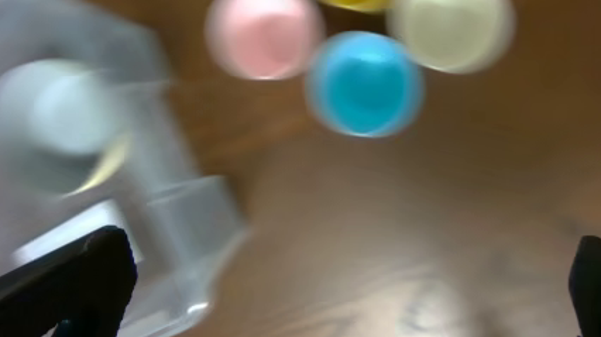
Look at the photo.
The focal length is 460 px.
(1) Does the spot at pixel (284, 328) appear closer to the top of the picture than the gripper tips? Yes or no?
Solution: No.
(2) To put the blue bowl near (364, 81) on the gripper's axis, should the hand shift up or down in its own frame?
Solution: Down.
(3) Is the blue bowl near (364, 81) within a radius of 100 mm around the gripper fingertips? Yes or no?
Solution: No.
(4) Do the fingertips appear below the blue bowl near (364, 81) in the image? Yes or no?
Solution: Yes.
